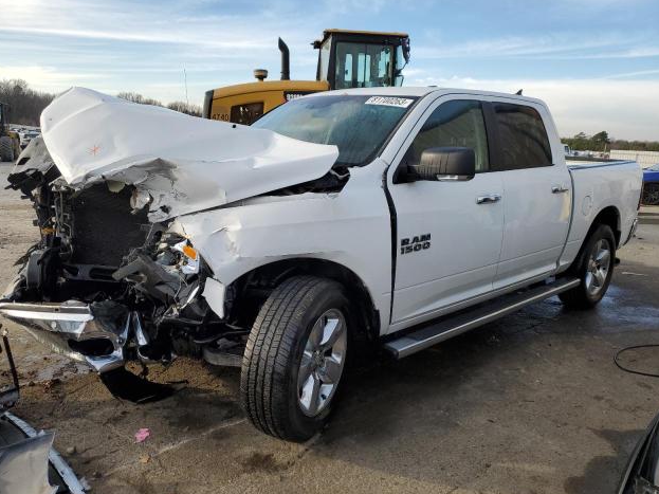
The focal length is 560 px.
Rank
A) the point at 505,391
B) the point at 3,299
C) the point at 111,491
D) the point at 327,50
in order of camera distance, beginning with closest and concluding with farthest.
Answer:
the point at 111,491 → the point at 3,299 → the point at 505,391 → the point at 327,50

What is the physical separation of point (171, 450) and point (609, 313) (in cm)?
456

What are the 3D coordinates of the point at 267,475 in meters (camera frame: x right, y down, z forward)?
(-0.31, 1.14, 2.79)

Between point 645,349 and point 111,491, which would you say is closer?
point 111,491

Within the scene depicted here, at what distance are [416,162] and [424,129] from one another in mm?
268

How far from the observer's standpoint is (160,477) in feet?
9.02

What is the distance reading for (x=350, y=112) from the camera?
12.8 feet

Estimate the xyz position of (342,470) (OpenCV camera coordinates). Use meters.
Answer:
(0.06, 1.13, 2.83)

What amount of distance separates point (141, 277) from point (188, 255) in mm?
314

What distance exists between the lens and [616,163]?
5967 millimetres

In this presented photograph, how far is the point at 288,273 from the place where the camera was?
3.07 meters

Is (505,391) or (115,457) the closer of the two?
(115,457)

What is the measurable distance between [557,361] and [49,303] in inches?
142

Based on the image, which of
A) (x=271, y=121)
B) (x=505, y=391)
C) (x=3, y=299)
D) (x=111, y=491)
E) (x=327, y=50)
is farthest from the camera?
(x=327, y=50)

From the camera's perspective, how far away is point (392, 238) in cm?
322

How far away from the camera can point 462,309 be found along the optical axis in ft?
13.4

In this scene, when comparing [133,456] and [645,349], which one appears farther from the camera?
[645,349]

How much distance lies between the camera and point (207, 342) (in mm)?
2901

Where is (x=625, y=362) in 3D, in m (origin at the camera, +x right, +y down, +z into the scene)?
(2.32, 0.90, 4.37)

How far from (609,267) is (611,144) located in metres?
45.6

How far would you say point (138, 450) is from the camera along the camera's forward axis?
298 centimetres

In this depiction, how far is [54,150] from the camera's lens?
2.93m

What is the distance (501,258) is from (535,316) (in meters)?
1.63
